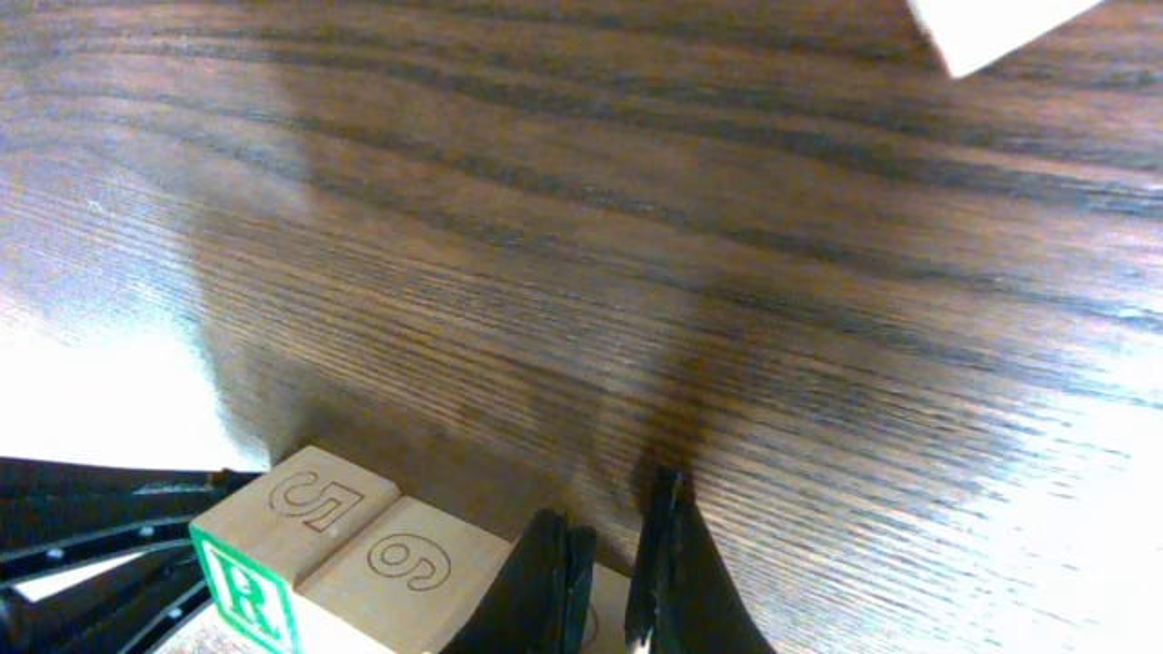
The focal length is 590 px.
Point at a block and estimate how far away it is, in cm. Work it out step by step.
Pixel: (284, 524)
Edge pixels: (224, 620), (330, 455)
Size in the image = √((330 − 224)² + (620 − 455)²) = 196 px
Actual size ≈ 4.2 cm
Depth = focal length × actual size / size in the image = 590 × 4.2 / 196 = 12.6 cm
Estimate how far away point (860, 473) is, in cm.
8.1
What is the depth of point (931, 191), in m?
0.065
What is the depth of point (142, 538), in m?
0.131
